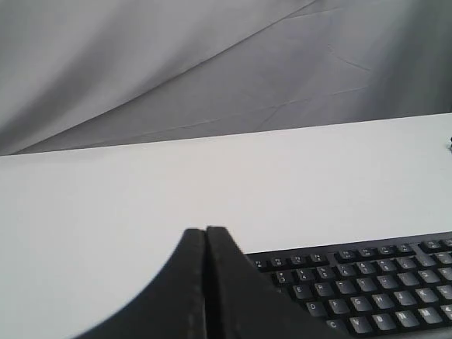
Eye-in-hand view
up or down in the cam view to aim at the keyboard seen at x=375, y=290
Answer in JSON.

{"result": "down"}

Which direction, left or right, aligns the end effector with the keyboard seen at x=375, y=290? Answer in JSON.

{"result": "right"}

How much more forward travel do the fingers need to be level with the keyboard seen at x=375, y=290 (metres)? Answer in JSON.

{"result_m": 0.170}

